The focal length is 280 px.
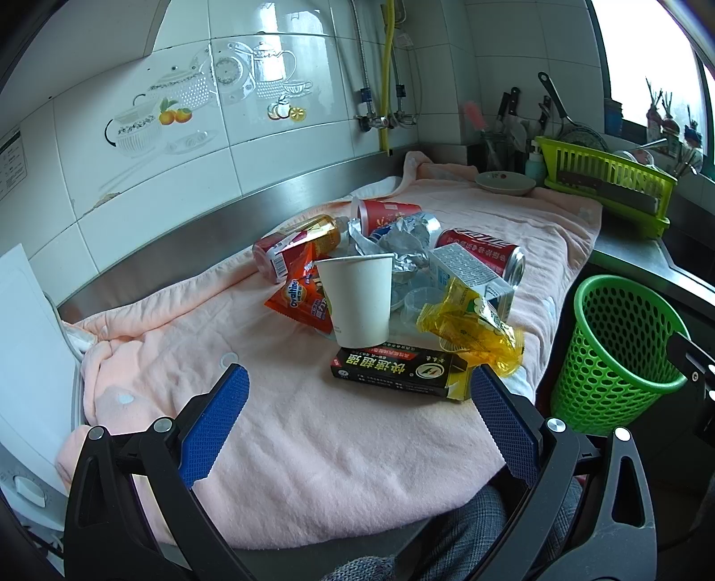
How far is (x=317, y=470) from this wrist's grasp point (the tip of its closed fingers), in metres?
0.11

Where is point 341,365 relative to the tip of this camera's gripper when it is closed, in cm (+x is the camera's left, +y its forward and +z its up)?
(1.6, 11.3, -3.5)

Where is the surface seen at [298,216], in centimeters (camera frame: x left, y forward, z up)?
(12.9, 55.9, 15.2)

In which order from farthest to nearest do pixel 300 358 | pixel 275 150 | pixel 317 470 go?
pixel 275 150, pixel 300 358, pixel 317 470

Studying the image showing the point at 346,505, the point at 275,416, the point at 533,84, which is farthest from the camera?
the point at 533,84

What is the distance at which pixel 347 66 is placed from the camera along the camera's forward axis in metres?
0.54

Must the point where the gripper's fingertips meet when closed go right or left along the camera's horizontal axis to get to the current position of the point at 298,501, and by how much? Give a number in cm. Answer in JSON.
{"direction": "left", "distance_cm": 4.1}

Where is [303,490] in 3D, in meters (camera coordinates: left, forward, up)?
(0.040, 0.153, -0.142)

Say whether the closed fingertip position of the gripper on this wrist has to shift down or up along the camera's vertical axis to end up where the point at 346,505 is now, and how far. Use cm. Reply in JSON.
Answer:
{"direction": "down", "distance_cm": 10.8}

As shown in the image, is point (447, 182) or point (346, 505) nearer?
point (346, 505)

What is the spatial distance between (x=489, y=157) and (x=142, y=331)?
993 millimetres

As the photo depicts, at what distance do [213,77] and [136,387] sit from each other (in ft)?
1.75

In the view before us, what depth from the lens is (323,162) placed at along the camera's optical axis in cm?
61.1

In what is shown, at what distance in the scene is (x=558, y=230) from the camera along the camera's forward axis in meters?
0.43

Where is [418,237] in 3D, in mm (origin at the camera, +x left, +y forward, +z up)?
(-75, 338, 65)

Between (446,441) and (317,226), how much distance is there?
36.0 centimetres

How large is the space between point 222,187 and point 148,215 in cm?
15.6

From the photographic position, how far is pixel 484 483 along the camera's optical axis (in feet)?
0.48

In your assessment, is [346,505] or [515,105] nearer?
[346,505]

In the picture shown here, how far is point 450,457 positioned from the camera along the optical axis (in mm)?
170

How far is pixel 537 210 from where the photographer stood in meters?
0.52

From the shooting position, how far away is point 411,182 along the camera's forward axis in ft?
2.45

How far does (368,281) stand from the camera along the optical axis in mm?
240

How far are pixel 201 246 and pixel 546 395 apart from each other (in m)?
0.74

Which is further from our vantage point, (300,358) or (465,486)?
(300,358)

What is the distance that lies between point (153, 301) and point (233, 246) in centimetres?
19.0

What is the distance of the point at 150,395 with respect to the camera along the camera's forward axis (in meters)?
0.24
